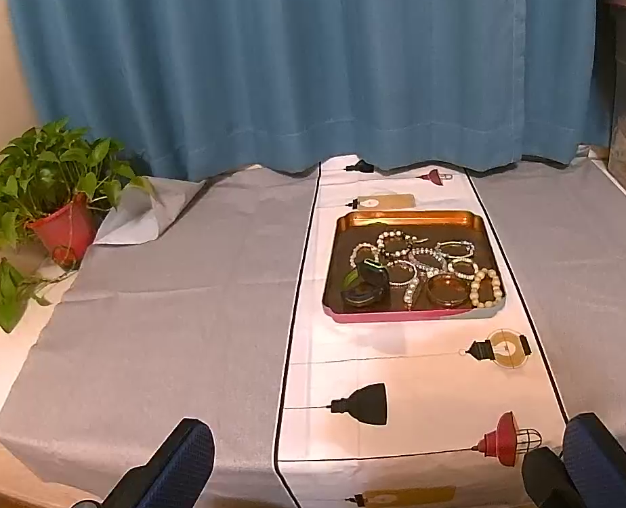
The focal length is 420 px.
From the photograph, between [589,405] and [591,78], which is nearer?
[589,405]

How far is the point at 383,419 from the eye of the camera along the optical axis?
0.427 m

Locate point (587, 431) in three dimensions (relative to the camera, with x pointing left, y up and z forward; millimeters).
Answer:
(-68, -44, 81)

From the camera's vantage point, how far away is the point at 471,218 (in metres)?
0.701

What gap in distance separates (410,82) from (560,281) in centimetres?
47.7

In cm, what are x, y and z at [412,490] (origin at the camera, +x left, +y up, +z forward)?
(-10.7, -27.3, 41.6)

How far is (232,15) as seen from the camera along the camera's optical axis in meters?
0.761

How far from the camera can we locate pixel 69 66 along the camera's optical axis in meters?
0.762

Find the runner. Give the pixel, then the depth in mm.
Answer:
[411, 381], 462 mm

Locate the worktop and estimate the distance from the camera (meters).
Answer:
(174, 313), 0.638 meters

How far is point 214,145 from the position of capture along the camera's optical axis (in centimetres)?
92.4

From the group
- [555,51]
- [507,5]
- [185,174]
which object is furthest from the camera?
[185,174]

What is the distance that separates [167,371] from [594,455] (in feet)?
1.808

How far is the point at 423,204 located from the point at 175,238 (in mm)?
500

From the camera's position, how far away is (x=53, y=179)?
2.332 feet

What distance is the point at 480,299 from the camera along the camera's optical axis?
0.542 meters

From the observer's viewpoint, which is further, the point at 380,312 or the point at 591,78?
the point at 591,78

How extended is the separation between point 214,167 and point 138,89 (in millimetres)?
264

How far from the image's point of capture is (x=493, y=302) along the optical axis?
528 millimetres
